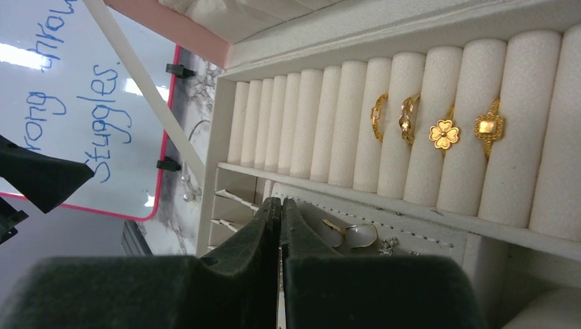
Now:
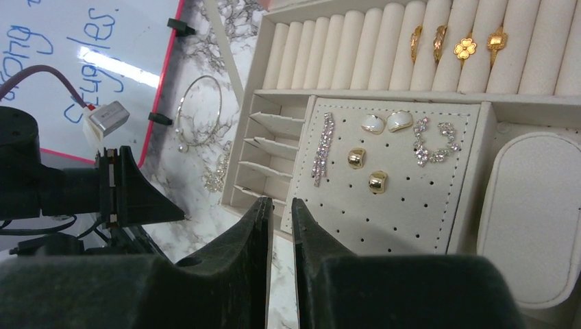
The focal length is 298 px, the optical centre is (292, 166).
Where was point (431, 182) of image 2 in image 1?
out of view
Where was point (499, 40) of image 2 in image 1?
[492, 127]
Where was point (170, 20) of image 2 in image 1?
[168, 65]
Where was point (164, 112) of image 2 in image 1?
[172, 156]
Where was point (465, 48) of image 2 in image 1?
[444, 134]
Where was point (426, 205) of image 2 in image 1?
out of view
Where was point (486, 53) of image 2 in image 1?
[475, 143]
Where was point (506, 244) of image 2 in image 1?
out of view
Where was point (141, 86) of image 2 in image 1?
[147, 135]
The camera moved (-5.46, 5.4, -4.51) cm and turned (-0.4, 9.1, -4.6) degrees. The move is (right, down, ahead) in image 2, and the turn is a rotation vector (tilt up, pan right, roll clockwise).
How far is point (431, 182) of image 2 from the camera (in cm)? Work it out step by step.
In image 1: out of view, so can't triangulate
Depth by eye ≈ 15.4 cm
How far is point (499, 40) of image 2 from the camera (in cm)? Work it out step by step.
In image 1: (492, 127)
Lens distortion: small
Corrected for the turn = (492, 127) rotated by (0.4, -9.1, 4.6) degrees = (432, 141)
Parallax in y = 141 - 40 = 101 px
Pixels from centre = 141 - 166 = -25 px
Depth = (focal length × move down - pixels from centre × move ahead) / parallax = (298 × 5.4 - (-25) × (-4.51)) / 101 = (1609.2 - 112.75) / 101 = 1496.45 / 101 = 14.8 cm
